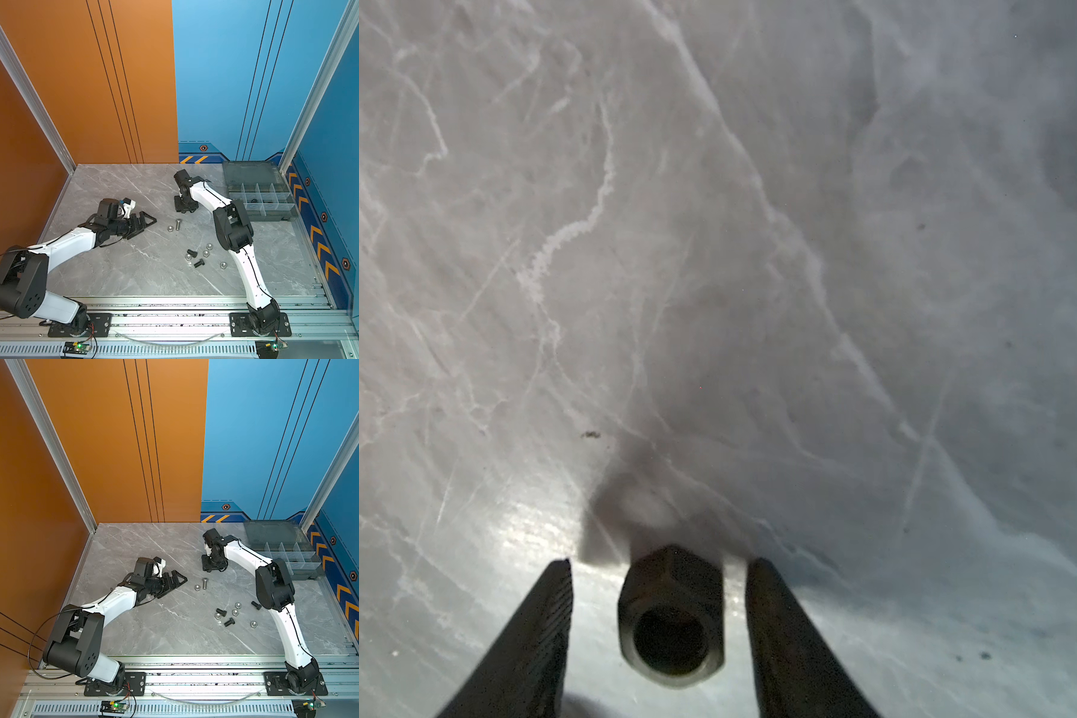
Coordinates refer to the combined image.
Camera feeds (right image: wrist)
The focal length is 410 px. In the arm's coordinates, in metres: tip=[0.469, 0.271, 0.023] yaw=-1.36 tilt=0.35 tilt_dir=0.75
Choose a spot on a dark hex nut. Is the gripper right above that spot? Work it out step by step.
Dark hex nut: pixel (671, 618)
Where the gripper would land: (653, 582)
Error right in the image ~ 0.005 m
Error up in the image ~ -0.006 m
Image right, in the arm's axes = (cos(yaw), sin(yaw)) = (cos(-1.36), sin(-1.36)) = (0.209, -0.978)
Image up, in the arm's axes = (-sin(yaw), cos(yaw)) = (0.978, 0.209)
Move = error right * image right + error up * image up = 0.005 * (0.209, -0.978) + (-0.006) * (0.978, 0.209) = (-0.005, -0.006) m
Target = tip + move = (0.469, 0.271) + (-0.005, -0.006) = (0.464, 0.265) m
Distance to move = sqrt((-0.005)**2 + (-0.006)**2) = 0.008 m
Lined up (within 0.02 m)? 0.008 < 0.02, so yes
